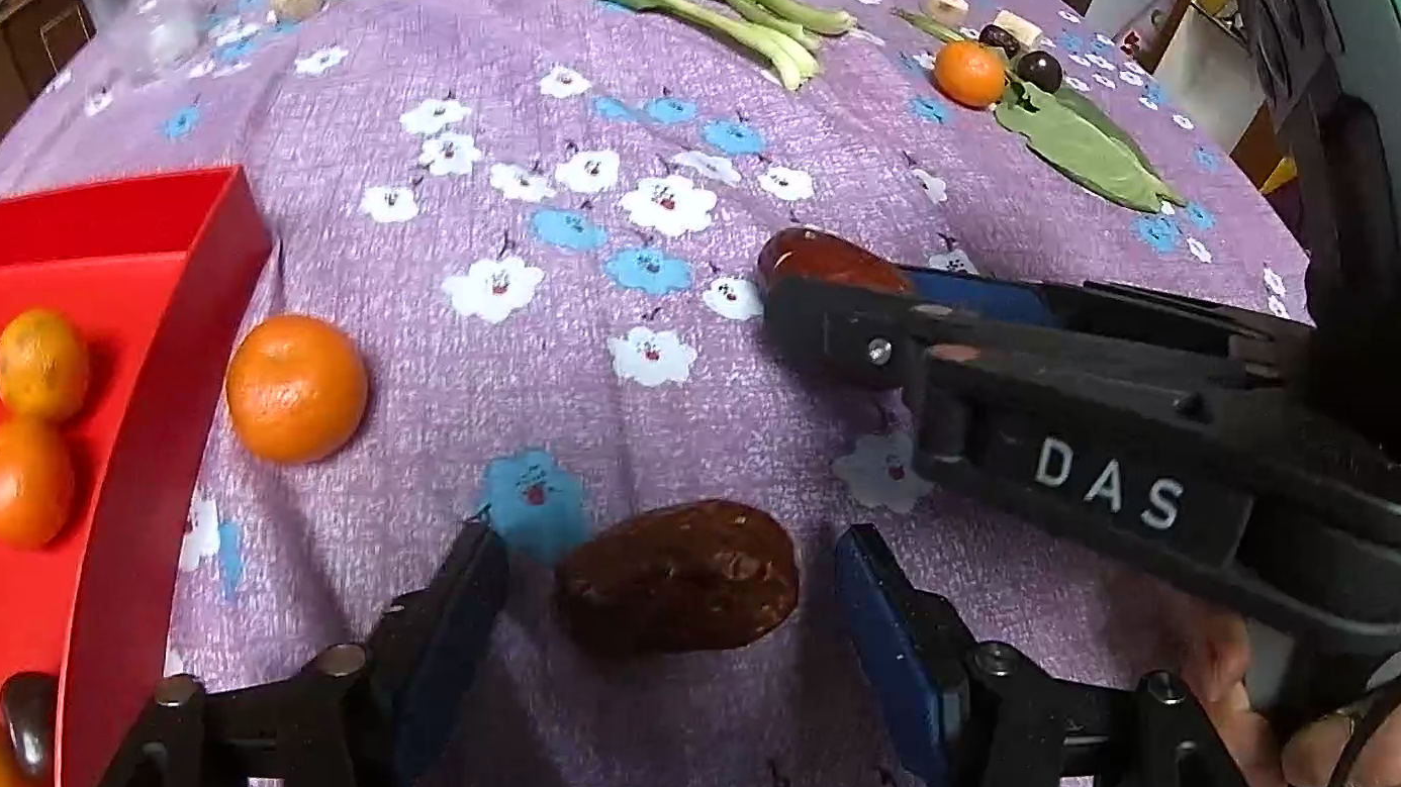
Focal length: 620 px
<question>A gripper sweeps horizontally across the image from the right edge to the left edge. Which does it pass first, the mandarin at pixel x=967, y=70 or the wrinkled brown date at pixel x=698, y=576?</question>
<answer>the mandarin</answer>
<question>Compared with panning right, does panning the camera left carry less or more chance of the red tray at pixel x=154, y=262 blocking the middle of the view?</question>
<answer>more</answer>
<question>With y pointing up, when moving the mouse from the wrinkled brown date at pixel x=698, y=576 to the mandarin at pixel x=967, y=70, is the vertical offset negative or positive?</question>
<answer>positive</answer>
<question>Were the wrist camera rolled upside down about its lens axis, would the mandarin at pixel x=967, y=70 show up to the left or right of the orange at pixel x=294, y=385?</question>
<answer>left</answer>
<question>If you rotated the image a half turn, which side of the orange at pixel x=294, y=385 would the wrinkled brown date at pixel x=698, y=576 be on, left or right?</question>
<answer>left</answer>
<question>Treating the image as a 2D array with row 0 at the bottom, is the wrinkled brown date at pixel x=698, y=576 in a lower-numbered row than the orange at pixel x=294, y=385?</question>
<answer>yes</answer>
